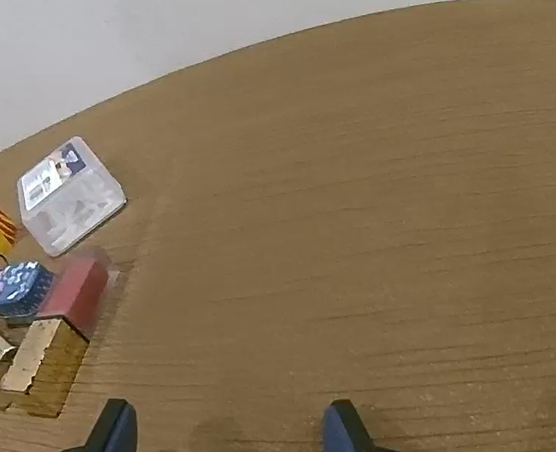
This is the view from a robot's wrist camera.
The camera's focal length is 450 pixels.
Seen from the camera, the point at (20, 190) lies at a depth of 27.7 centimetres.
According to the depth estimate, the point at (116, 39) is 44.6 centimetres from the camera.
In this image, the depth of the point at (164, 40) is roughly 44.5 centimetres.
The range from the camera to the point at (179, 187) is 26.0 centimetres.
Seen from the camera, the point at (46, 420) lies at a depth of 15.7 centimetres.
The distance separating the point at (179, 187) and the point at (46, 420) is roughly 15.0 centimetres.
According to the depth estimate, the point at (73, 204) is 24.8 centimetres from the camera.
